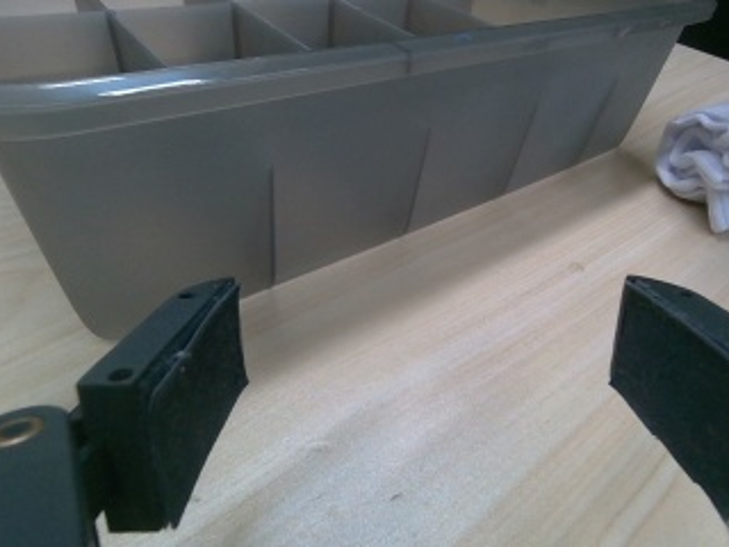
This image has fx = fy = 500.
the depth at the surface at x=85, y=363, in mm? Return JSON. -> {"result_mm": 144}
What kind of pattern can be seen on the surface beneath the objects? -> Wood grain
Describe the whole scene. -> A grey, translucent plastic container with dividers sits on a light wooden surface. A bundled white cloth lies near the right edge. Two dark gripper fingers reach in from the left and right, with nothing held between them.
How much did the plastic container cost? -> Can't tell from the photo
How far into the scene is the surface at x=217, y=327, counting from the camera, in mm? Return JSON. -> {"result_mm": 86}
distance from the bin at x=242, y=172 to the surface at x=85, y=363, in mm? Return JSON. -> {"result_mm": 72}
is the bin at x=242, y=172 nearer to camera compared to the surface at x=572, y=235
Return JSON. -> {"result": true}
